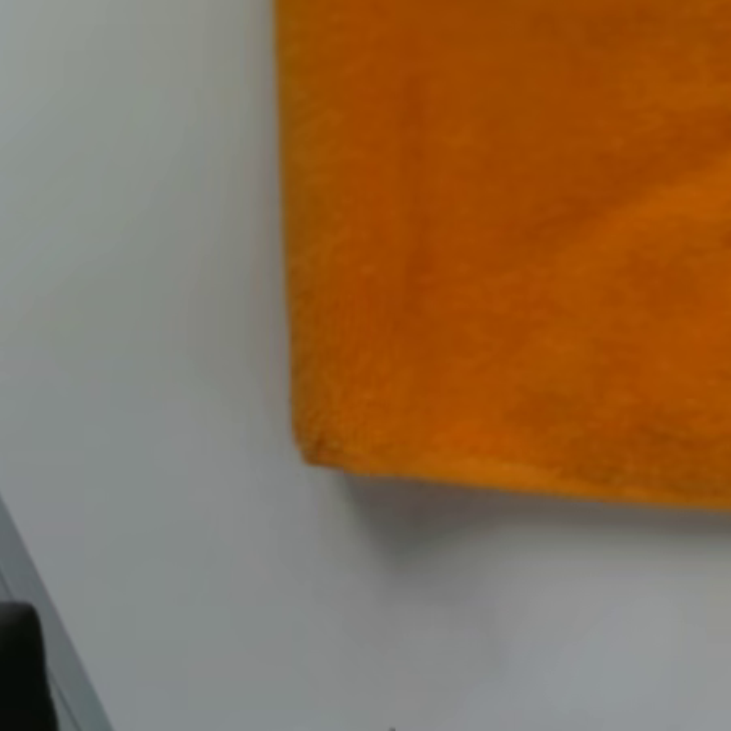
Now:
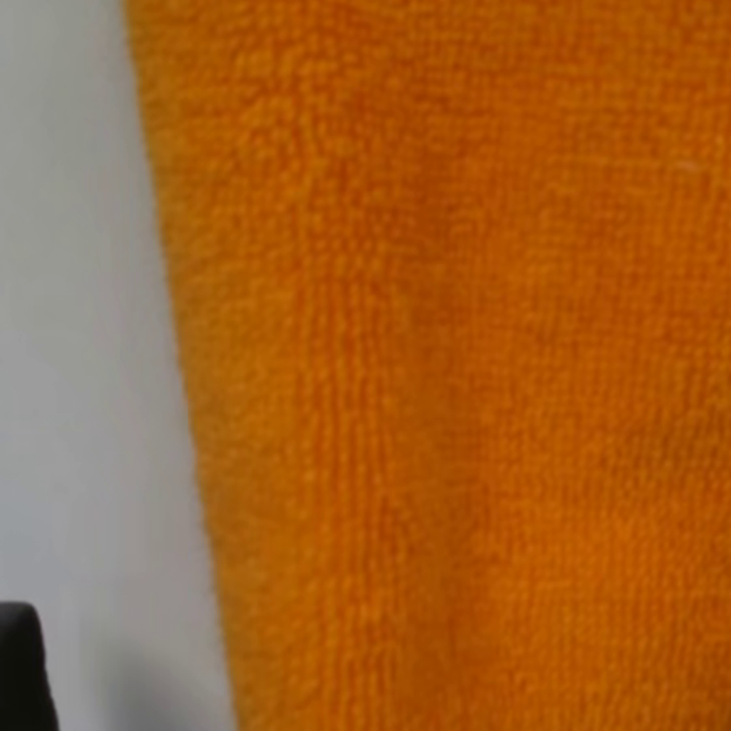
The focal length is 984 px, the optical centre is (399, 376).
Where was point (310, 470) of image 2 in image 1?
[338, 194]
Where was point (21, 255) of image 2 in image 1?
[188, 101]
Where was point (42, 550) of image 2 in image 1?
[168, 279]
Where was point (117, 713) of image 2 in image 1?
[195, 390]
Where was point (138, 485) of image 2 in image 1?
[231, 241]
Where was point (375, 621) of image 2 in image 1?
[363, 275]
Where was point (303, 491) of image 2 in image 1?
[334, 204]
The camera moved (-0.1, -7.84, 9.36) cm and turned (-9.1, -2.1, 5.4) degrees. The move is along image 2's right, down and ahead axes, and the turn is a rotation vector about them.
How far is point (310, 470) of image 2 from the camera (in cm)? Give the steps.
In image 1: (338, 194)
Lens distortion: small
Without the rotation = (338, 194) rotated by (9.1, 2.1, -5.4) degrees = (347, 32)
Disparity in y = 32 - 470 = -438 px
Pixels from centre = 32 - 376 = -344 px
Depth = (focal length · move down - pixels from centre · move ahead) / disparity = (984 · (-7.84) - (-344) · 9.36) / (-438) = (-7714.56 - (-3219.84)) / (-438) = -4494.72 / (-438) = 10.3 cm
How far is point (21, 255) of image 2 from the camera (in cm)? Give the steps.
In image 1: (188, 101)
Lens distortion: small
Without the rotation = (188, 101) rotated by (9.1, 2.1, -5.4) degrees = (181, -53)
Disparity in y = -53 - 255 = -308 px
Pixels from centre = -53 - 376 = -429 px
Depth = (focal length · move down - pixels from centre · move ahead) / disparity = (984 · (-7.84) - (-429) · 9.36) / (-308) = (-7714.56 - (-4015.44)) / (-308) = -3699.12 / (-308) = 12.0 cm
